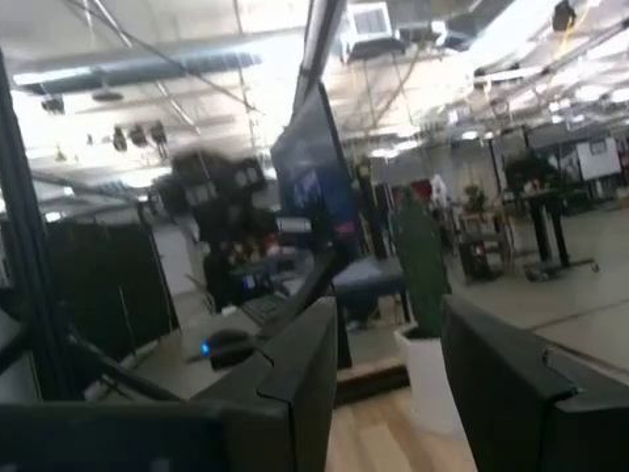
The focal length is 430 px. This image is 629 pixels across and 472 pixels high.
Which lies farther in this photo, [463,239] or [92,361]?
[463,239]

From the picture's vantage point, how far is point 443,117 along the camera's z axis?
188.44 inches

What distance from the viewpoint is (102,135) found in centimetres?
424.7

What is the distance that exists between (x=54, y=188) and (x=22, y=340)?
4061 mm

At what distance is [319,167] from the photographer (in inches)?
48.61

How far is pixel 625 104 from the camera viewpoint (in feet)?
15.628

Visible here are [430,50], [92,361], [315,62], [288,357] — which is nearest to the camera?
[288,357]

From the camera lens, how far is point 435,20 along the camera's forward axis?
3.721 metres

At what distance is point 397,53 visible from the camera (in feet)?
12.632

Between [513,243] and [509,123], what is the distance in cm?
140.2

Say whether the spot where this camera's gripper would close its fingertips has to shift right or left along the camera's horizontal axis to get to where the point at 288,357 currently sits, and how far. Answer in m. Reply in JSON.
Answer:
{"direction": "left", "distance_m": 0.024}

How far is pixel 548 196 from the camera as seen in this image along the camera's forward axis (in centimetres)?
456.2

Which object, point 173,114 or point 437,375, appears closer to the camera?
point 437,375

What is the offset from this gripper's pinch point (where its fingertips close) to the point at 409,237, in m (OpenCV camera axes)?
(0.123, -0.016, 0.519)

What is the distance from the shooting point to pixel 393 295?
1265 millimetres

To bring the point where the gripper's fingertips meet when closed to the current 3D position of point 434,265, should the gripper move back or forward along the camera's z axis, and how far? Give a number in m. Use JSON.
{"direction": "forward", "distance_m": 0.517}

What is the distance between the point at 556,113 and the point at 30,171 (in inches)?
211.08

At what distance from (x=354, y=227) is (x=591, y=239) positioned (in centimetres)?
511.9

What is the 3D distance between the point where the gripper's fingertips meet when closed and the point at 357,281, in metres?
1.145

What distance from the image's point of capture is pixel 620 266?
13.251 ft

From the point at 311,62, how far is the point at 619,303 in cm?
307.1

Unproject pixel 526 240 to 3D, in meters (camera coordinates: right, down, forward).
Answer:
(2.527, 0.055, 4.882)

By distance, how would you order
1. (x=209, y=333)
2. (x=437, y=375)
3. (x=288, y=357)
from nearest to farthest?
(x=288, y=357) → (x=437, y=375) → (x=209, y=333)

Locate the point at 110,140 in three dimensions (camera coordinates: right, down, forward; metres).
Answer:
(-1.958, -0.918, 4.278)

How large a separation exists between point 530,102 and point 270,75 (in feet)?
9.936

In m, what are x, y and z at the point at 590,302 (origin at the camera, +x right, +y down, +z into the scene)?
(2.303, 0.553, 3.357)

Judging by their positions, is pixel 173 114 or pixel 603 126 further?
pixel 603 126
